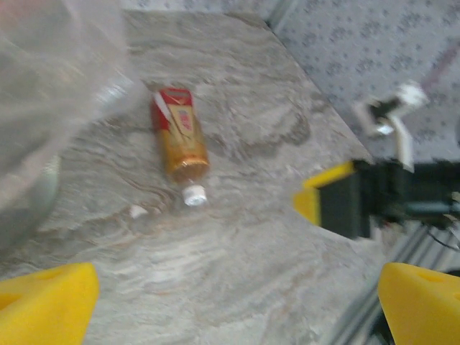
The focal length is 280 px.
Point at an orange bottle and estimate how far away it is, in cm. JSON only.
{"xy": [176, 125], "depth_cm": 40.3}
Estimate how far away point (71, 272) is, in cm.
8.1
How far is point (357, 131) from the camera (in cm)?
73.8
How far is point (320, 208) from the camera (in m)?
0.248
